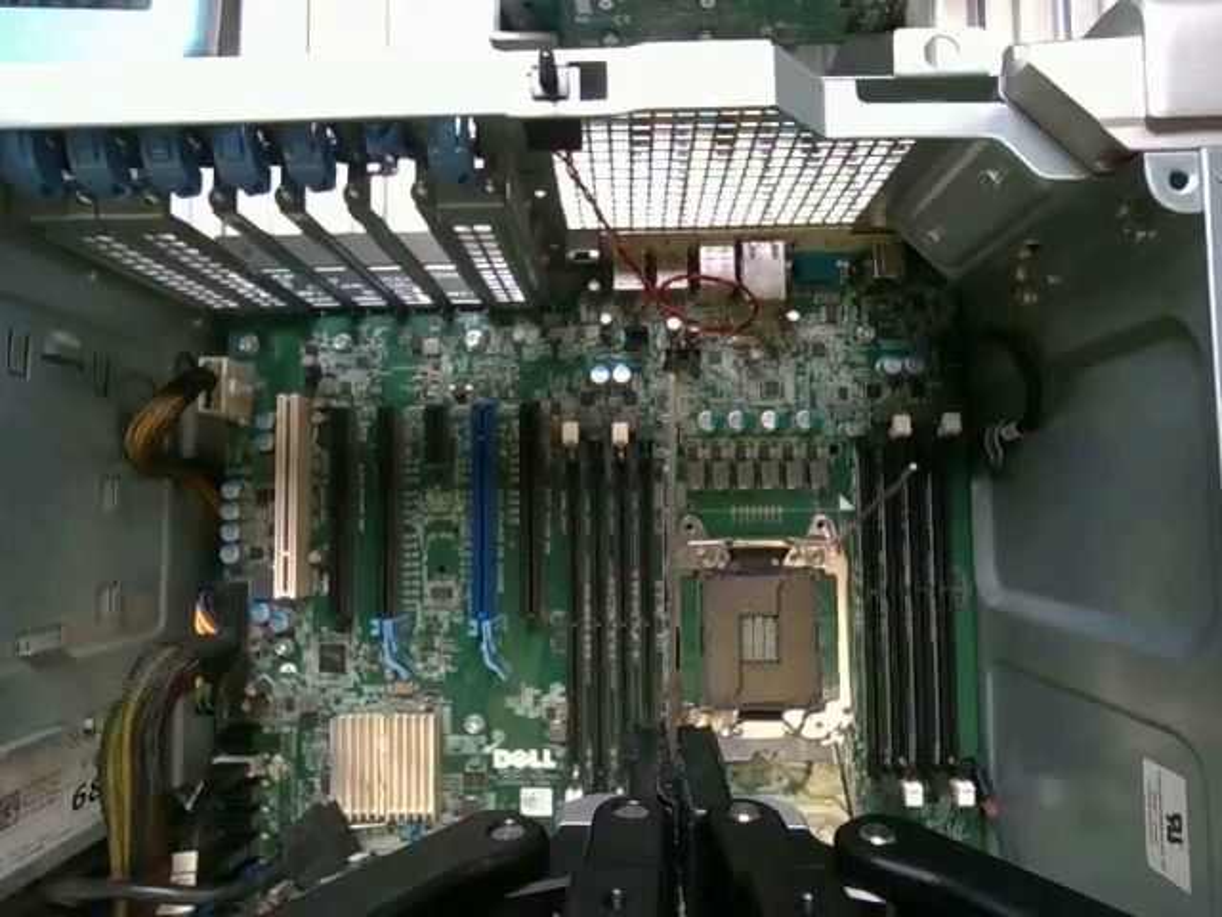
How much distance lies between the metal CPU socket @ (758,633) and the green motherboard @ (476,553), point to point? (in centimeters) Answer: I get 12.4 cm.
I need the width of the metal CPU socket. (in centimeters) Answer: I'd estimate 4.8 cm.
